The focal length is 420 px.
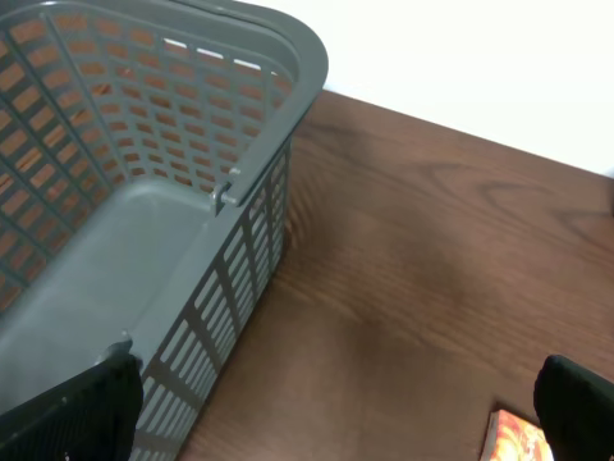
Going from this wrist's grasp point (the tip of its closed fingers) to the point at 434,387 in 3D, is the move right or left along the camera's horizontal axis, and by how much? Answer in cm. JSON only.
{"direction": "right", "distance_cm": 13.1}

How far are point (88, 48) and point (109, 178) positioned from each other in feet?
0.560

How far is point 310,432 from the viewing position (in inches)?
16.48

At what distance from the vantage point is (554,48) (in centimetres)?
48.9

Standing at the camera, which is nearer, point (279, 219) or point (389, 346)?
point (279, 219)

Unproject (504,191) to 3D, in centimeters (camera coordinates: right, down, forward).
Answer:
(28.2, -5.6, 57.4)

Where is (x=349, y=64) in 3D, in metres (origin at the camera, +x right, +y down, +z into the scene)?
(0.067, -0.256, 0.639)

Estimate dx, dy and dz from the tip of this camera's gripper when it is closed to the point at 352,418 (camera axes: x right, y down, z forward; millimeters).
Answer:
(41, 159, 329)

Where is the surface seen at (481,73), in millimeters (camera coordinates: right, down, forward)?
(241, -217, 556)

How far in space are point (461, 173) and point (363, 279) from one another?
22.8cm

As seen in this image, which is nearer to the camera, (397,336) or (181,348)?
(181,348)

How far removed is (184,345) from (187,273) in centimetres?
7.5

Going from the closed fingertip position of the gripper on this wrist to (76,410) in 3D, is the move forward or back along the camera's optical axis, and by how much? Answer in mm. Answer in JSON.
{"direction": "back", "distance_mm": 17}

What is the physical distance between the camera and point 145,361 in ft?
0.609

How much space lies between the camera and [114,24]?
37.7 cm

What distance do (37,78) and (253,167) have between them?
0.972 feet

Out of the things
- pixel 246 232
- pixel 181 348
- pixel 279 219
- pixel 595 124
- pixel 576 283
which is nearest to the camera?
pixel 181 348

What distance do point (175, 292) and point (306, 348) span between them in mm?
286

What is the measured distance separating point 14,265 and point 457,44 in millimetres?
586

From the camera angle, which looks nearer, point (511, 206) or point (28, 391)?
point (28, 391)

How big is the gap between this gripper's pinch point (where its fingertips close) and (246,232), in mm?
208

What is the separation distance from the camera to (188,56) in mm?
366

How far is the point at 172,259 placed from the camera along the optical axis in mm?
514

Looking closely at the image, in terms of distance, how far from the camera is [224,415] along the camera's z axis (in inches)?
16.93

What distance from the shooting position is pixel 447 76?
0.580 meters

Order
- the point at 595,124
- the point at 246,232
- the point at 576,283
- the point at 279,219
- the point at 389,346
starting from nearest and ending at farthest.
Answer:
the point at 246,232, the point at 279,219, the point at 389,346, the point at 576,283, the point at 595,124

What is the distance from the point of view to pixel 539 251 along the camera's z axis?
0.520 meters
